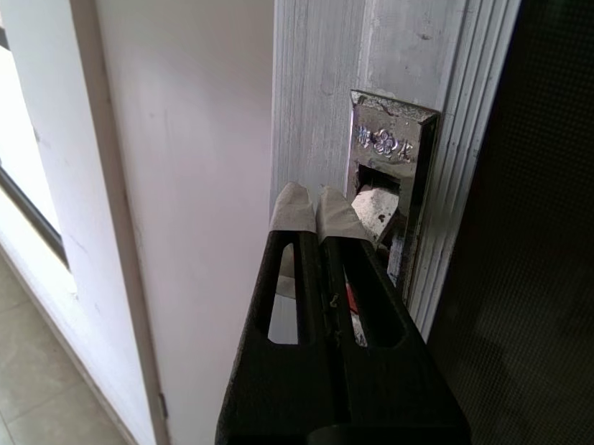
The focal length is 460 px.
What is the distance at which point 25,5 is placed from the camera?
0.741 meters

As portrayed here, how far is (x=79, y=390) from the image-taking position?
5.700 feet

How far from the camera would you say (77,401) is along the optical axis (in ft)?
5.564

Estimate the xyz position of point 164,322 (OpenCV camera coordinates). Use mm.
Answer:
(-261, 197, 906)

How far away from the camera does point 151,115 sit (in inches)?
24.48

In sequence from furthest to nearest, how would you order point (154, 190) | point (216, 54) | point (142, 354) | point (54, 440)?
point (54, 440) > point (142, 354) > point (154, 190) > point (216, 54)

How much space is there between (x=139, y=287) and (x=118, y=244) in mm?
122

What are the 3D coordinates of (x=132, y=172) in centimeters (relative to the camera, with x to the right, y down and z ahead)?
(-26.8, -8.1, 74.3)

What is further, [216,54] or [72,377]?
[72,377]

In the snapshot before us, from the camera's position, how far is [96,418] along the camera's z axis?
5.371 feet

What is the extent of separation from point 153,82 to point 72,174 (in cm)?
39.5

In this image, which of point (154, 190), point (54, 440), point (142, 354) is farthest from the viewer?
point (54, 440)

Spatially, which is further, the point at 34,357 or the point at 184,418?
the point at 34,357

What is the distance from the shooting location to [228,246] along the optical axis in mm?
608

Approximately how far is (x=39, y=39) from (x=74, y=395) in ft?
4.674

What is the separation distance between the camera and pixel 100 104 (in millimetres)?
709

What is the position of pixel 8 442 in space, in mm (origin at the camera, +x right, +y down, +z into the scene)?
(-1007, 770, 1567)

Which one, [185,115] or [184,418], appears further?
[184,418]

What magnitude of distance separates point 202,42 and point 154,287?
20.75 inches

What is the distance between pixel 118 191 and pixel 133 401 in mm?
727

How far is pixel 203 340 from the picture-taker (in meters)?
0.795

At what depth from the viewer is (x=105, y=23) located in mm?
621

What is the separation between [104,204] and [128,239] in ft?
0.271
